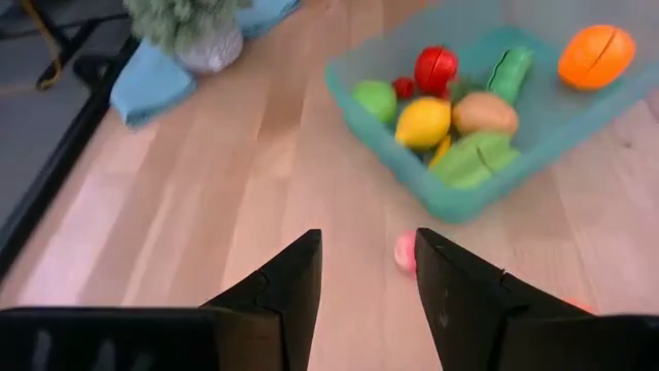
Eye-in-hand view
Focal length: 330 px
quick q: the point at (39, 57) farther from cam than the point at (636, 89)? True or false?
true
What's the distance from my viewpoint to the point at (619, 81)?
Around 31.7 centimeters.
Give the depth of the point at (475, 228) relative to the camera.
I'd say 27.0 centimeters.
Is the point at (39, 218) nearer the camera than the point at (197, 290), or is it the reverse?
Pretty sure it's the point at (197, 290).
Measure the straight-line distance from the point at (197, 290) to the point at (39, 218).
approx 22.9 centimeters
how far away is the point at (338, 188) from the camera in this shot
The depth is 31.6 centimeters.
